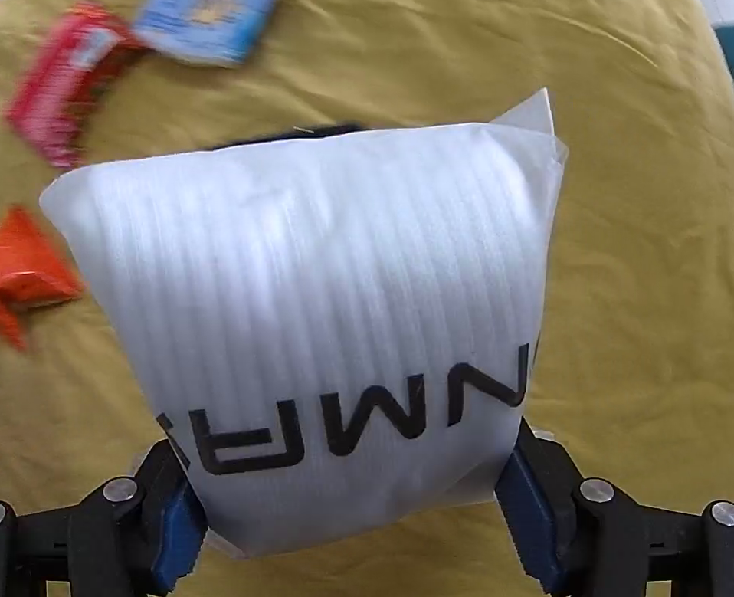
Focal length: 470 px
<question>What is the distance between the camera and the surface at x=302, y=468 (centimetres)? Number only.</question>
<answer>7.8</answer>
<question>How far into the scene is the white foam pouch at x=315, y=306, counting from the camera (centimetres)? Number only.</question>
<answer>7.1</answer>
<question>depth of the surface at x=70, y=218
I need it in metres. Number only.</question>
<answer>0.069</answer>
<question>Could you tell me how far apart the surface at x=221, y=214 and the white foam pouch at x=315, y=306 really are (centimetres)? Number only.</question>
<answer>2.1</answer>
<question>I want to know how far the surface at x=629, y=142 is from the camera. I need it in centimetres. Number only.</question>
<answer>18.7</answer>
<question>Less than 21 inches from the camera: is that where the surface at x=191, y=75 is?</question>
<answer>Yes.</answer>
